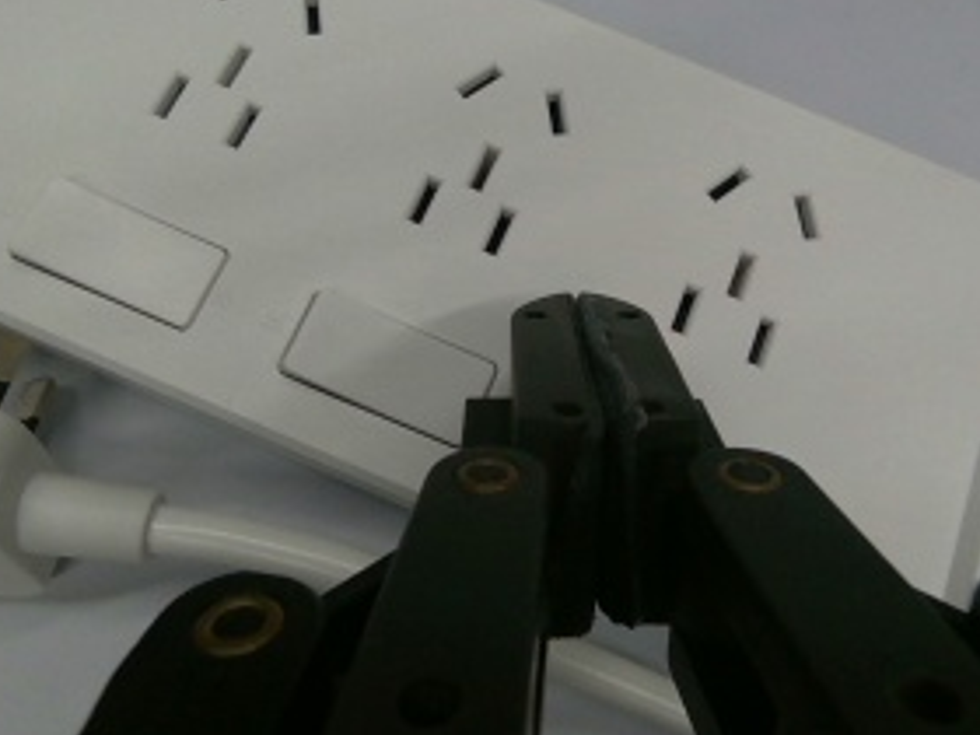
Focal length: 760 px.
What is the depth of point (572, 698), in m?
0.124
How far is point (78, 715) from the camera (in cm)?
11.8
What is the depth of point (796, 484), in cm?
7.2
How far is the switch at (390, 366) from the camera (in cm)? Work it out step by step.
Physical size ≈ 1.3 cm
Edge pixels: (371, 410), (408, 327)
Apparent size = √((408 - 371)² + (410 - 327)²) = 91 px
Distance = focal length × physical size / apparent size = 760 × 1.3 / 91 = 10.9 cm
